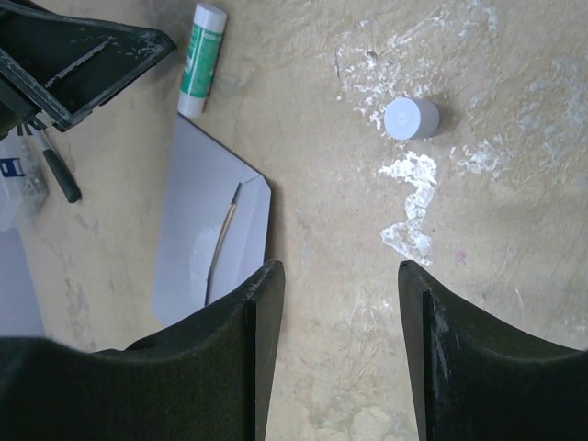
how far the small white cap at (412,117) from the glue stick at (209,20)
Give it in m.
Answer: 0.168 m
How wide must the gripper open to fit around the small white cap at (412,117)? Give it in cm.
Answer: About 1.8 cm across.
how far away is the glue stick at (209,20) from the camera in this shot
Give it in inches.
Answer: It's 10.3 in away.
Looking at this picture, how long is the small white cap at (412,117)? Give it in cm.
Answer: Roughly 2.7 cm.
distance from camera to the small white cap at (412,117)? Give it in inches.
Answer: The small white cap at (412,117) sits about 7.2 in away.
